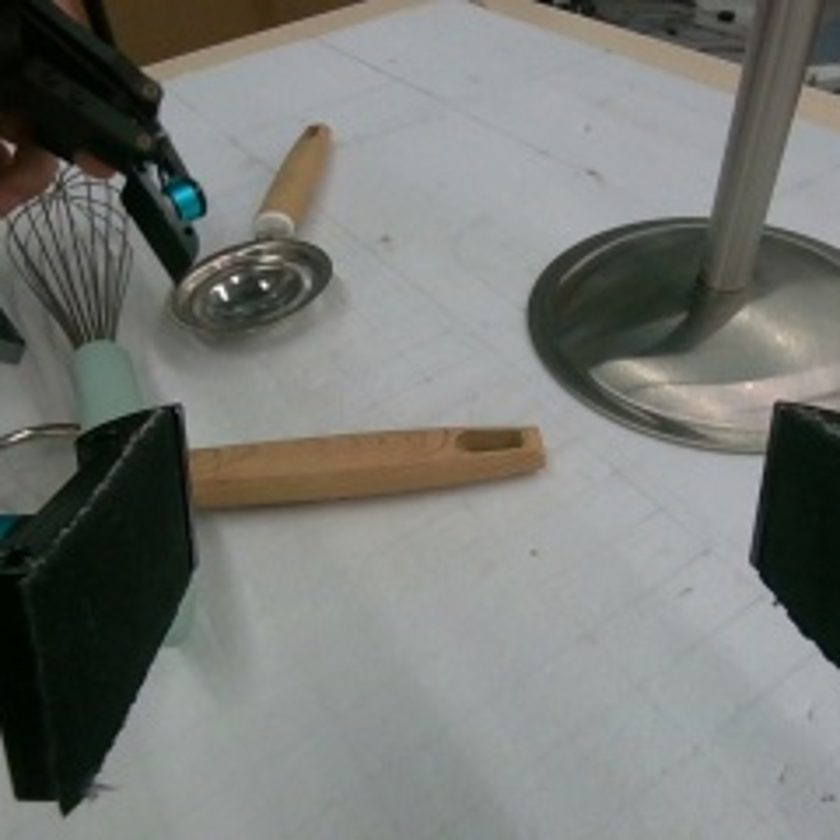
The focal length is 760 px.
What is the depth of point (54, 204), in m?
0.437
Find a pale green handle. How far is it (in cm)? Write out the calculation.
Pixel: (103, 376)
Edges: (76, 390), (133, 373)
Apparent size = √((133 - 76)² + (390 - 373)²) = 59 px
Actual size ≈ 2.0 cm
Depth = focal length × actual size / apparent size = 760 × 2.0 / 59 = 25.8 cm
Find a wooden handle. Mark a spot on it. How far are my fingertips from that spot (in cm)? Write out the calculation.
Where the fingertips would meet: at (455, 476), depth ≈ 11.2 cm
Wooden handle: at (330, 467), depth ≈ 24.2 cm
Ahead = object depth - fingertip depth = 24.2 - 11.2 = 13.0 cm
Right of the fingertips ≈ -2.9 cm
Down from the fingertips ≈ 0.7 cm
Straight-line distance = √(ahead² + right² + down²) = √(13.0² + (-2.9)² + 0.7²) = 13.3 cm
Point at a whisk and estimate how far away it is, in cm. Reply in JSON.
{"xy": [68, 229], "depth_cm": 41.2}
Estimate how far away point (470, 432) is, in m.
0.249
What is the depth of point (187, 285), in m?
0.341
